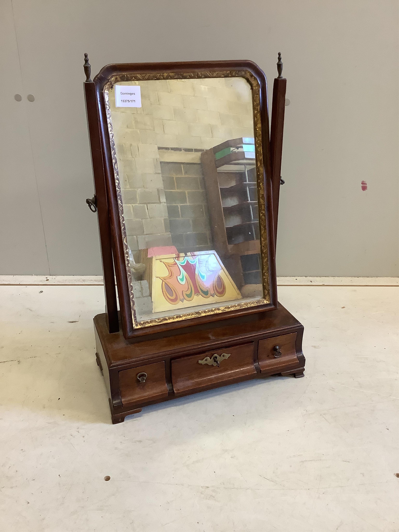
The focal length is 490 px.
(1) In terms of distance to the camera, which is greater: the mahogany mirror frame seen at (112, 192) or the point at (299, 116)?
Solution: Looks like the point at (299, 116).
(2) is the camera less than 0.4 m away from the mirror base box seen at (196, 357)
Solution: No
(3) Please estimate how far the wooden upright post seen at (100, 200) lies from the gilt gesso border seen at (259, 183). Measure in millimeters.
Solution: I get 285 mm.
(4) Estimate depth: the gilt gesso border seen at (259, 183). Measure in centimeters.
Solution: Its depth is about 87.2 cm.
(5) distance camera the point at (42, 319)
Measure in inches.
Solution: Maybe 44.1 in.
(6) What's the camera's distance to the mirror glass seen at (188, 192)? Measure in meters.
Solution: 0.840 m.
